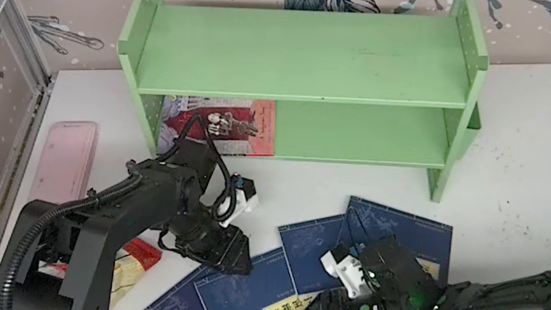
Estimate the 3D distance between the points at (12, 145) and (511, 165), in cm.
100.5
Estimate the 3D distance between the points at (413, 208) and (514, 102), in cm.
35.3
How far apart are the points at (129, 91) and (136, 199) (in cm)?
26.9
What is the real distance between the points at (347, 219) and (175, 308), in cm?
32.1
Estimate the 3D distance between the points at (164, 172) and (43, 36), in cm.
63.4
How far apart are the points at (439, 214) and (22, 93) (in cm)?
90.9
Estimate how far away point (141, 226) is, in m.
0.627
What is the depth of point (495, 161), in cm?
108.2
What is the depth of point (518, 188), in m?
1.055
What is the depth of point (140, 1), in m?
0.837
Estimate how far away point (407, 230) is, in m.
0.972
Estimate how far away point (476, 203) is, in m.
1.020
